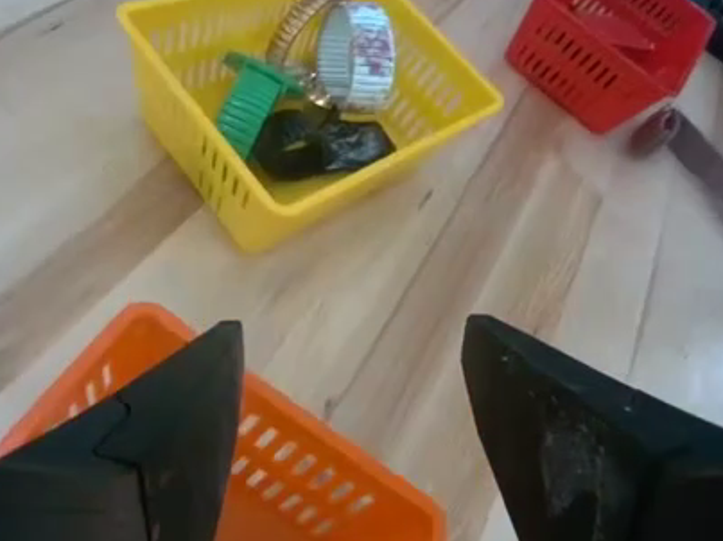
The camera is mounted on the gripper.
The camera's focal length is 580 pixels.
Which vertical rule-of-thirds line is the yellow bin seen at (x=185, y=25) nearer to: left or right?
Left.

If the wrist turned the camera away from the yellow bin seen at (x=185, y=25), would it be turning right or left?
Right.

